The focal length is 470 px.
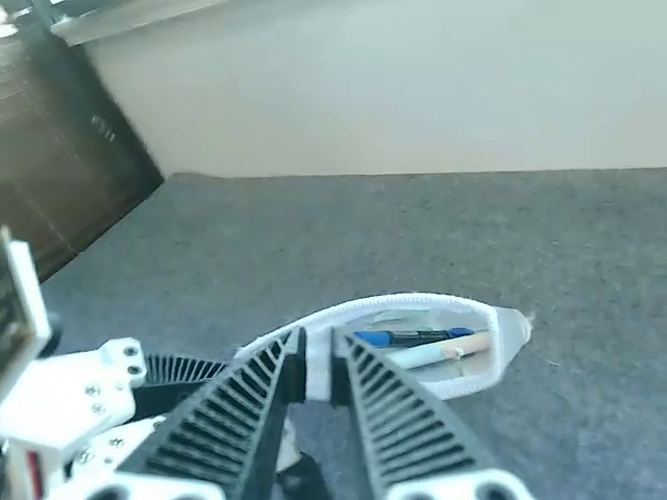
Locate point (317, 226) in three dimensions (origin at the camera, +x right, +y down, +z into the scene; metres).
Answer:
(-0.038, -0.030, 0.589)

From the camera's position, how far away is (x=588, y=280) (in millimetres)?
400

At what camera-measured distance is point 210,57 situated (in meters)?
0.680

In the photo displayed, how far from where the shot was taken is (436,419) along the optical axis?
0.091m

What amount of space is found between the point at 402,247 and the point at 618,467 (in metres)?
0.282

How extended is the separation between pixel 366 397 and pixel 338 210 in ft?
1.676

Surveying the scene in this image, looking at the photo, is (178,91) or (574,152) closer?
(574,152)

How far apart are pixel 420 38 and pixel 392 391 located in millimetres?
513

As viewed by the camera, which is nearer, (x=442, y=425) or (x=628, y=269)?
(x=442, y=425)

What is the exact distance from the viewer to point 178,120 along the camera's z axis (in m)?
0.804

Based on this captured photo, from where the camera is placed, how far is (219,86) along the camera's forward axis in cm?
71.0

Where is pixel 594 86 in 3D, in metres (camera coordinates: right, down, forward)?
(0.261, -0.173, 0.499)

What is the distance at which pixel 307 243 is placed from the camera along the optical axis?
22.31 inches

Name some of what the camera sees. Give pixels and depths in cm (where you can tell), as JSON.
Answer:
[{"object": "dark wooden cabinet", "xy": [52, 156], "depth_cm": 78.1}, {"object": "pale wall", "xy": [418, 82], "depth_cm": 56.6}, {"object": "pens", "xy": [412, 336]}]

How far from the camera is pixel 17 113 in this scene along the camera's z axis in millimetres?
722

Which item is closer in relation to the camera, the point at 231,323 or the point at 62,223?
the point at 231,323

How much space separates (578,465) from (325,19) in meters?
0.521

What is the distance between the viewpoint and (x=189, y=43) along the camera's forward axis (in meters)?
0.676
